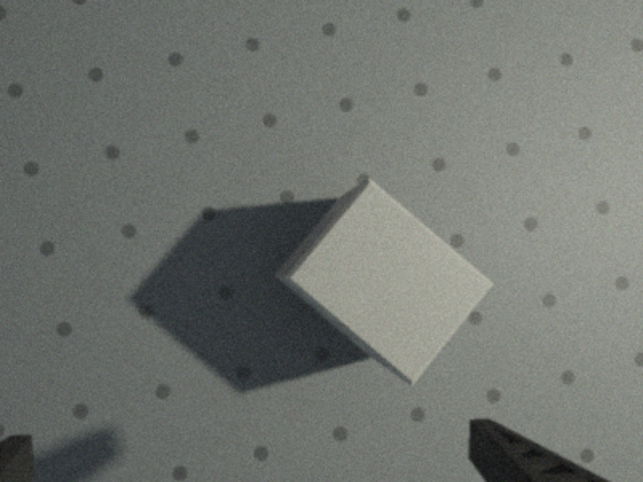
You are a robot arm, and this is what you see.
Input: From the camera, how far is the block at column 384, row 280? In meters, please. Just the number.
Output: 0.176
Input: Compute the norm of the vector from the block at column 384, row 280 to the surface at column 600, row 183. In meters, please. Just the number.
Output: 0.132
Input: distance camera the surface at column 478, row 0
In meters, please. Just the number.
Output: 0.243
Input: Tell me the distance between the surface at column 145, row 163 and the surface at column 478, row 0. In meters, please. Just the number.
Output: 0.165
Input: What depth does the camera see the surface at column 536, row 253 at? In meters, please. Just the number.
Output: 0.242
